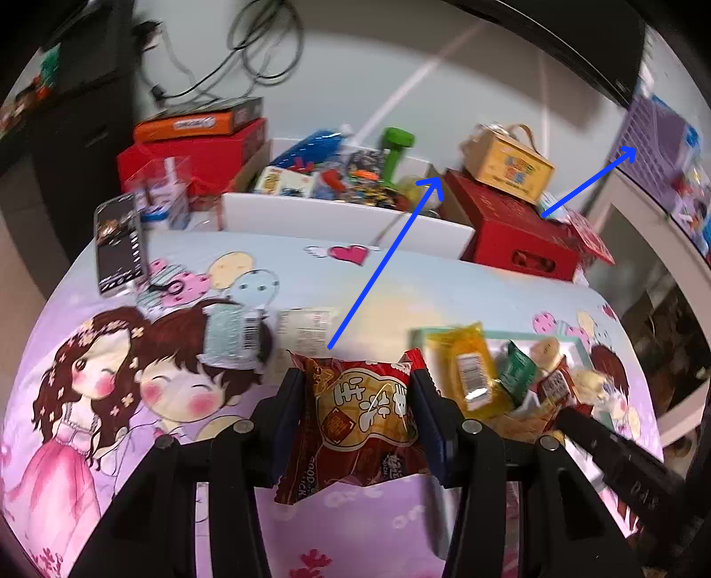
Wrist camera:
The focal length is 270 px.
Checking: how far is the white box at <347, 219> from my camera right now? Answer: 0.403 m
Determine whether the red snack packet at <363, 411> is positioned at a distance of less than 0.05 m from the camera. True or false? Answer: False
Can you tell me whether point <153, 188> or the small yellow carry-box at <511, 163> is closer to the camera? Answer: Point <153, 188>
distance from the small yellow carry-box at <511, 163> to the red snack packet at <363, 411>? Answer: 0.671 m
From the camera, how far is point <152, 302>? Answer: 0.259 m
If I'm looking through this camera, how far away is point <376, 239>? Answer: 0.429 m
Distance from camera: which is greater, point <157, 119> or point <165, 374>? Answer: Point <157, 119>
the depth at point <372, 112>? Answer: 0.530 m
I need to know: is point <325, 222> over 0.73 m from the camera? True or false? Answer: False
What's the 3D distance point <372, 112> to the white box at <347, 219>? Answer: 0.356 m
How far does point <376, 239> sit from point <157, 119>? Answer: 0.533 m
